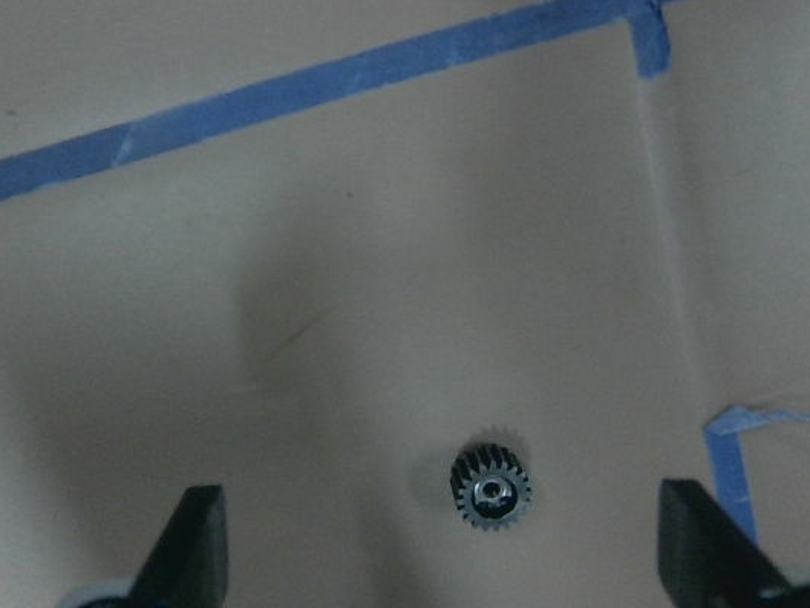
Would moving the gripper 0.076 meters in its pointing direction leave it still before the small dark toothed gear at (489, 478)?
No
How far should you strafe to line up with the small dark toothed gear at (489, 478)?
It's 0.018 meters right.
